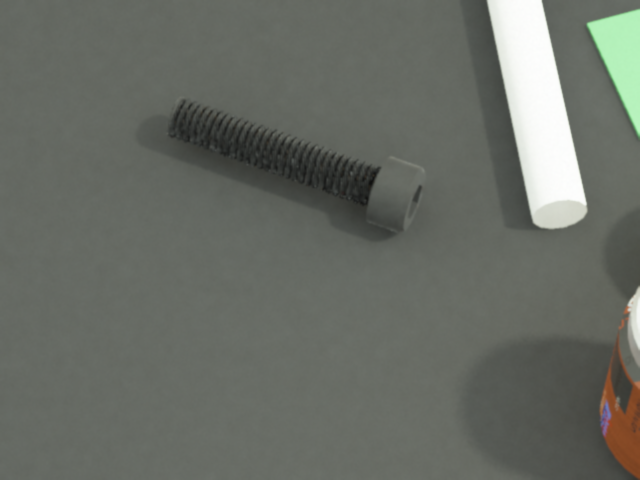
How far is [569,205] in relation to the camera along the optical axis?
98.0cm

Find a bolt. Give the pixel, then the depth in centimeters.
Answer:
[305, 162], 98.9 centimeters

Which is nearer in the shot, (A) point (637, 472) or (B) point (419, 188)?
(A) point (637, 472)

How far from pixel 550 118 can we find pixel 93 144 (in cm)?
21.0

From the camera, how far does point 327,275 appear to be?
3.231 feet

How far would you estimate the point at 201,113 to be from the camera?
1.001m

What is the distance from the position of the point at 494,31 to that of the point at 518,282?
0.128m

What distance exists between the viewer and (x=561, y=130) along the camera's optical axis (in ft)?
3.267

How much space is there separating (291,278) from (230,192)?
5.3 centimetres

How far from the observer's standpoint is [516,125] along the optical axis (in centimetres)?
100.5

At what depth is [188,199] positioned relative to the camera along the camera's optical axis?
1.005 metres

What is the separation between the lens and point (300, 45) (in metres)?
1.048

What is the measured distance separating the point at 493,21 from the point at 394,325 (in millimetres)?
162

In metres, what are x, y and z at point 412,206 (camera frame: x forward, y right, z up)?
(0.994, 0.042, 0.015)

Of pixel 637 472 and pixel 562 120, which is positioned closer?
pixel 637 472

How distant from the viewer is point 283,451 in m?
0.941

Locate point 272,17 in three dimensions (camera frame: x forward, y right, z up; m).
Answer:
(1.057, -0.023, 0.106)
